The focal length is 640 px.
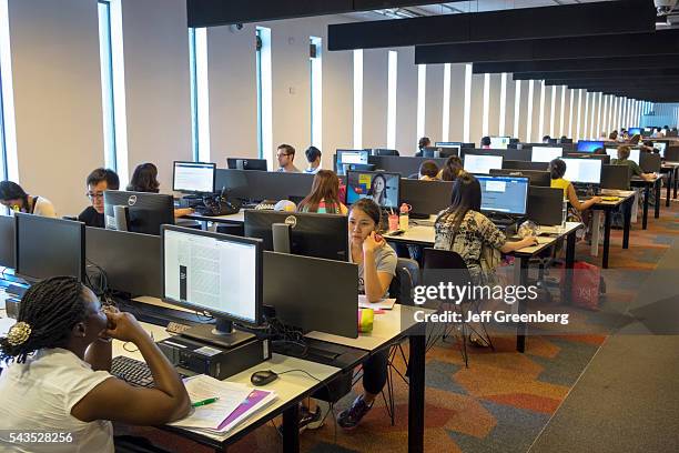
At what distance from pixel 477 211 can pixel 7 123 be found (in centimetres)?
433

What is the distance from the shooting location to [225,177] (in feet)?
22.0

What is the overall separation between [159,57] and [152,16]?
44 cm

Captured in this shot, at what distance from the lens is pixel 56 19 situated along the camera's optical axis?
6078 mm

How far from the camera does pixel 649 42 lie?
9.20 meters

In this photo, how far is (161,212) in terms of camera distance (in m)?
3.41

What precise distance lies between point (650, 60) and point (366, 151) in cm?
661

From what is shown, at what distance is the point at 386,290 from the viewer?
3.00 meters

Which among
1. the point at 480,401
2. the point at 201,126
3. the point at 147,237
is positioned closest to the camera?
the point at 147,237

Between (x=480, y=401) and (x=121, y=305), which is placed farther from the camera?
(x=480, y=401)

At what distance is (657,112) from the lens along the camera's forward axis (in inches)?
1430

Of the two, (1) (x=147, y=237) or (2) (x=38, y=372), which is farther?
(1) (x=147, y=237)

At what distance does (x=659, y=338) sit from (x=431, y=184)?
2158mm

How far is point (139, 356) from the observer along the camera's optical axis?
234 cm

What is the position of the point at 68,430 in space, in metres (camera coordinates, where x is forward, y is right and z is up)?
(1.62, -0.68, -0.51)

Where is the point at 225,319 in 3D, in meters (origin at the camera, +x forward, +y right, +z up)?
(2.21, -0.39, -0.32)

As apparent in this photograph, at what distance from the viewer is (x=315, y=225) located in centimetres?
259

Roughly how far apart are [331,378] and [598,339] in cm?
300

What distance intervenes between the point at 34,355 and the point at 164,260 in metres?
0.80

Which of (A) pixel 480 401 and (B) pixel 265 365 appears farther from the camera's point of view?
(A) pixel 480 401

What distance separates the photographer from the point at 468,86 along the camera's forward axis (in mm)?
15945

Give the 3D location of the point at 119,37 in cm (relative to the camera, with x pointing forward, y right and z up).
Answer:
(678, -233, 200)

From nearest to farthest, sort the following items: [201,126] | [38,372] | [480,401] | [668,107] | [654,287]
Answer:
[38,372] → [480,401] → [654,287] → [201,126] → [668,107]
